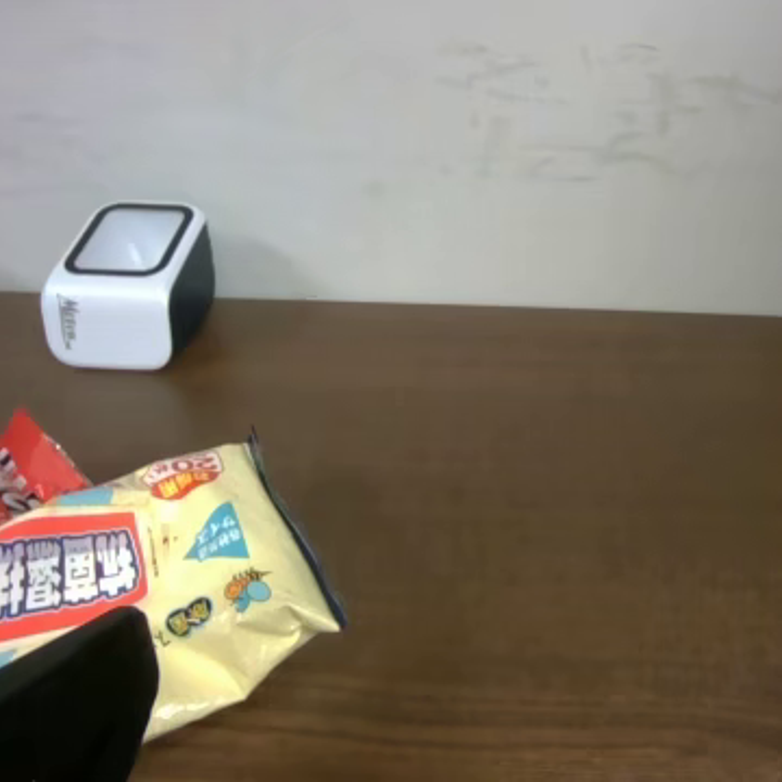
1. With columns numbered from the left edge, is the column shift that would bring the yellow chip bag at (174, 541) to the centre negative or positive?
positive
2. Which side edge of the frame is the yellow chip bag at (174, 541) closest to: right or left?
left
